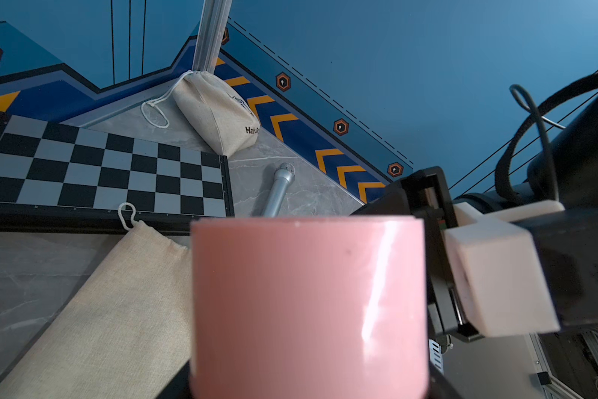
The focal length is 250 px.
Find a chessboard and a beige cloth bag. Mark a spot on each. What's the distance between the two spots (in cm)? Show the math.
Chessboard: pixel (48, 176), depth ≈ 33.6 cm
Beige cloth bag: pixel (111, 351), depth ≈ 30.1 cm
Gap across the image ≈ 22.9 cm
Depth gap = 33.6 − 30.1 = 3.5 cm
Total distance = √(gap across the image² + depth gap²) = √(22.9² + 3.5²) = 23.2 cm
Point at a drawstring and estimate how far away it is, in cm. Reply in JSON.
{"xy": [151, 102], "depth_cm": 54.2}
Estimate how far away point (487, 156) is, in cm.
64.6
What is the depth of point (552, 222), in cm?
7.7
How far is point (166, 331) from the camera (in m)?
0.340
